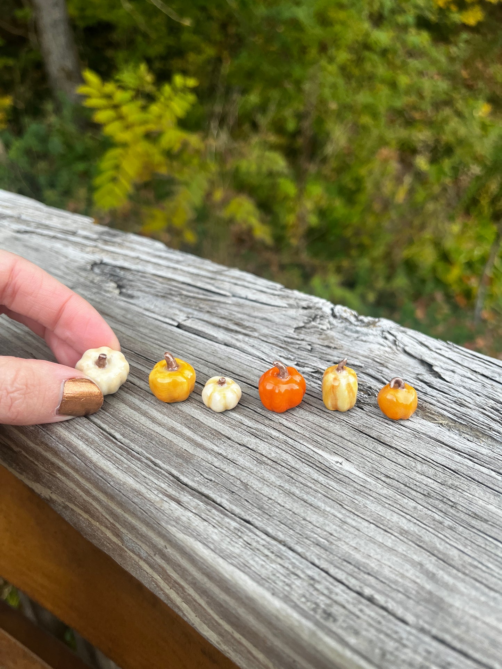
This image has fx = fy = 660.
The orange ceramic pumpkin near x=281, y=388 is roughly 1.4 cm across.
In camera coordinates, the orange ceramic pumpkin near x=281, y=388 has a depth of 19.9 cm.
